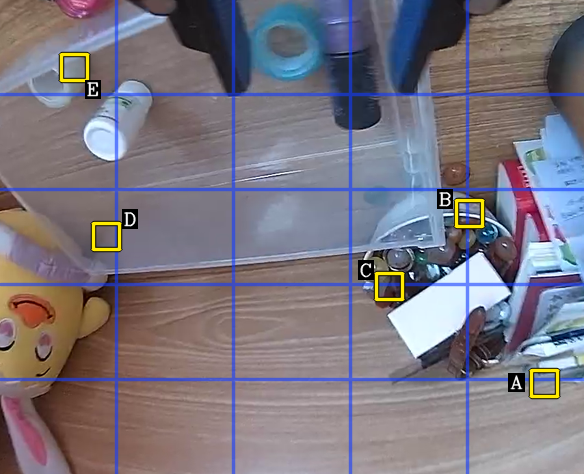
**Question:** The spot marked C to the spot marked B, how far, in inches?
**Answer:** About 3.1 inches.

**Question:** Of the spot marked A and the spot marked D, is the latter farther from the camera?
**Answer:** Yes.

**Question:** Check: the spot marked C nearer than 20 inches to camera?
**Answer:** Yes.

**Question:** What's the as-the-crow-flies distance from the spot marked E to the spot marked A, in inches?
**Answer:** About 15.1 inches.

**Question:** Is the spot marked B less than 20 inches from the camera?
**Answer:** Yes.

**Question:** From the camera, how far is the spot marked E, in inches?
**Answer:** About 8.8 inches.

